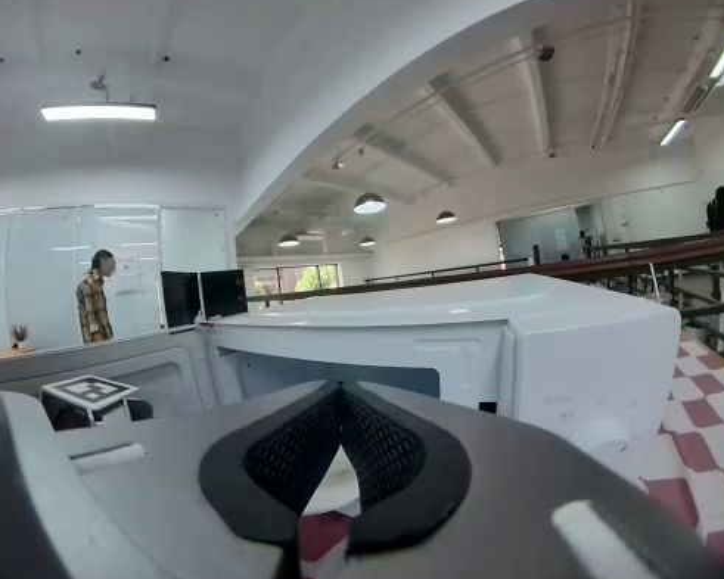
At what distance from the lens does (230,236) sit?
2933 mm

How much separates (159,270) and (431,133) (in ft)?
15.803

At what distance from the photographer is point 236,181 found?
113.87 inches

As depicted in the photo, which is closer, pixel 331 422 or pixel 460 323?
pixel 331 422

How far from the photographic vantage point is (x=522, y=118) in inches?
114.14

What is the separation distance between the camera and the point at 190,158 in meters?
2.380

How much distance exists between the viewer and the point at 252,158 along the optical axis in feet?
7.806

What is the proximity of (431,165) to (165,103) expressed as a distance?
4790 millimetres

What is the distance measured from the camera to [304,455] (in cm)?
8.1

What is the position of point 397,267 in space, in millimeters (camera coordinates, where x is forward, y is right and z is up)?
(5266, 846, 518)

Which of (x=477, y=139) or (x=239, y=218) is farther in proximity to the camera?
(x=477, y=139)

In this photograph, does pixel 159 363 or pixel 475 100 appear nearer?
pixel 159 363

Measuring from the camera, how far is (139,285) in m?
2.089

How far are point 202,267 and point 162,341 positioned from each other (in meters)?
3.199

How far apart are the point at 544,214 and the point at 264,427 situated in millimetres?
5531

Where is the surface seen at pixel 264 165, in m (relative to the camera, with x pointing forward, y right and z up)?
(2.143, -1.094, 1.393)

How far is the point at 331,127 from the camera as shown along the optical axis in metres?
1.379

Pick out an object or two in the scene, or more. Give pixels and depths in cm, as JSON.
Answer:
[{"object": "microwave", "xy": [534, 344], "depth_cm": 9.9}]
